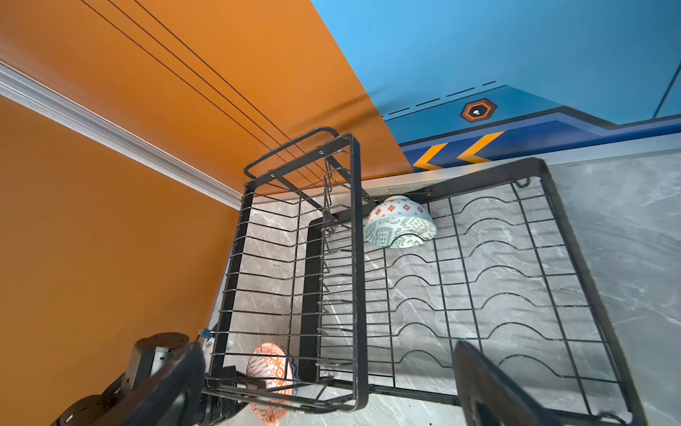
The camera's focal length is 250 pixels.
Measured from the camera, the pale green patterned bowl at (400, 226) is 39 cm away.
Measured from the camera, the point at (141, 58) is 39 cm away.
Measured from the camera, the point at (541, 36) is 28 cm away.
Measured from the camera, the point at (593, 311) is 31 cm away.
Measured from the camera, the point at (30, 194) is 49 cm away.
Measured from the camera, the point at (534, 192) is 39 cm away.
